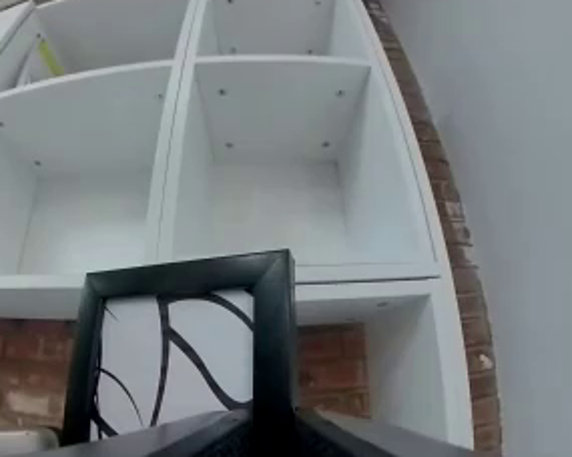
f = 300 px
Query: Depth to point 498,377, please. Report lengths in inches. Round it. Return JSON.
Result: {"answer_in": 20}
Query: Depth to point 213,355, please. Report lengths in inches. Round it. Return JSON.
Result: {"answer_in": 5}
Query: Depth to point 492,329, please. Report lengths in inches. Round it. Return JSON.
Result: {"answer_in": 22}
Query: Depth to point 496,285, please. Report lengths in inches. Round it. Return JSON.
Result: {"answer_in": 22}
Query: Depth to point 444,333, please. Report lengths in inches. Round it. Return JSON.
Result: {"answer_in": 10}
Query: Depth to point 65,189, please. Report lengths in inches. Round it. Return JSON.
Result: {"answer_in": 22}
